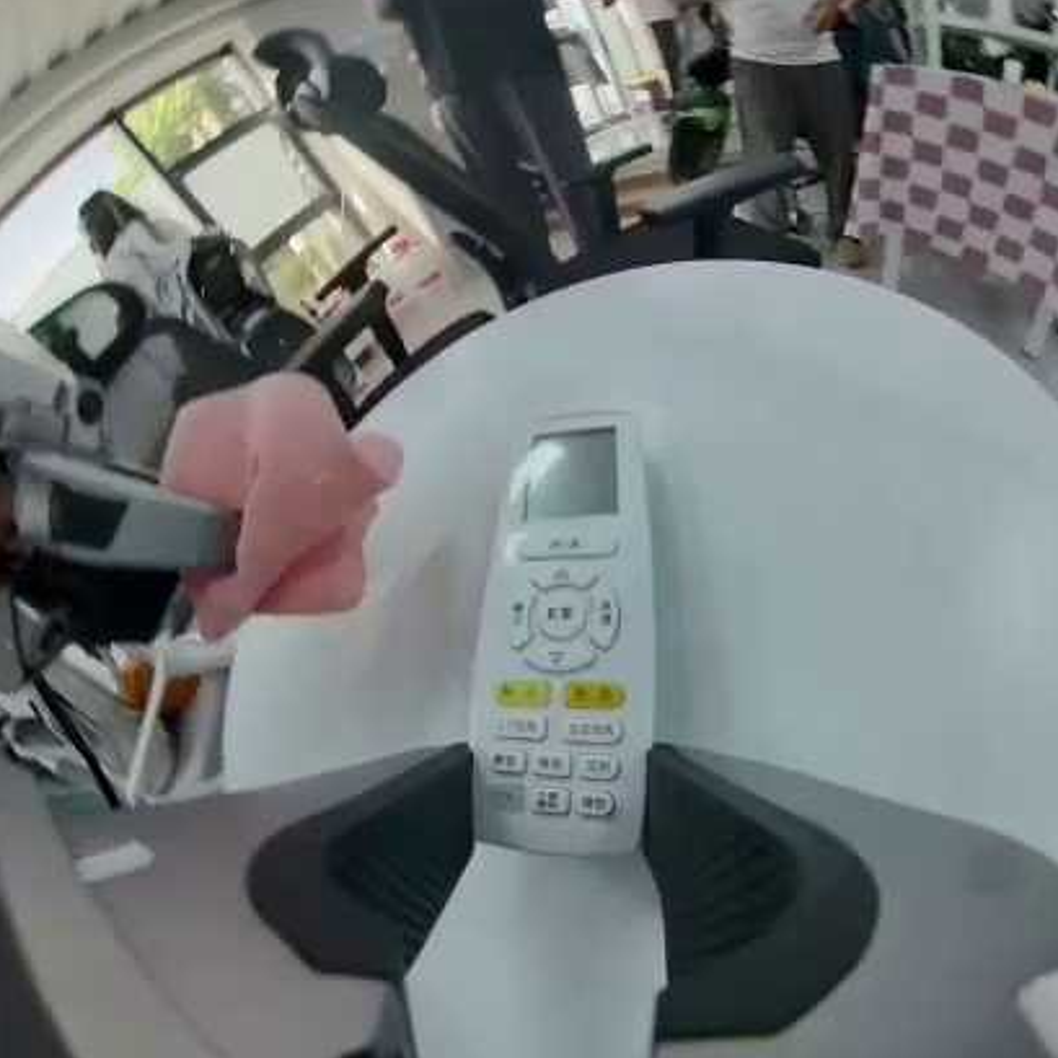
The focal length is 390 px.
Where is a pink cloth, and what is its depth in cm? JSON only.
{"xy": [267, 448], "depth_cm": 12.3}
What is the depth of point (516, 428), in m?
0.22
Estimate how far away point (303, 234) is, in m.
2.04
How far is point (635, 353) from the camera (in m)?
0.21
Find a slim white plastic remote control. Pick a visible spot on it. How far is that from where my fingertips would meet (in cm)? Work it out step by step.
Where the fingertips would meet: at (540, 741), depth ≈ 10.7 cm
Slim white plastic remote control: at (565, 642), depth ≈ 10.5 cm
Forward = object depth − fingertip depth = 10.5 − 10.7 = -0.2 cm
Right of the fingertips ≈ 0.7 cm
Down from the fingertips ≈ -3.0 cm
Total distance = √(forward² + right² + down²) = √((-0.2)² + 0.7² + (-3.0)²) = 3.1 cm
